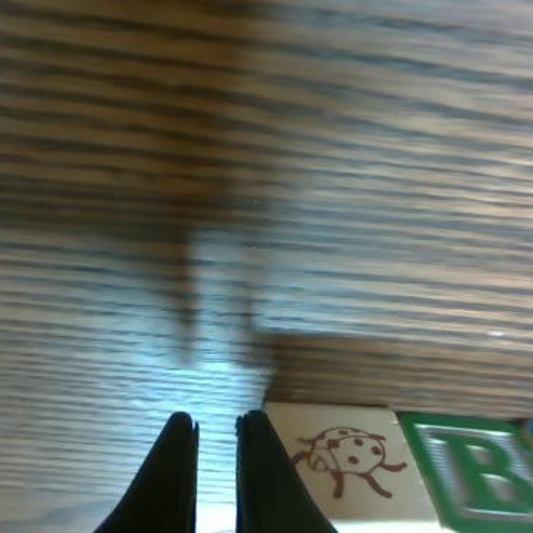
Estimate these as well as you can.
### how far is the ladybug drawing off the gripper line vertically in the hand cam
down: 6 millimetres

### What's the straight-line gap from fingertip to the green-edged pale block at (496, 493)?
about 60 millimetres

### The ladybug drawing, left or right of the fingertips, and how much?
right: 29 millimetres

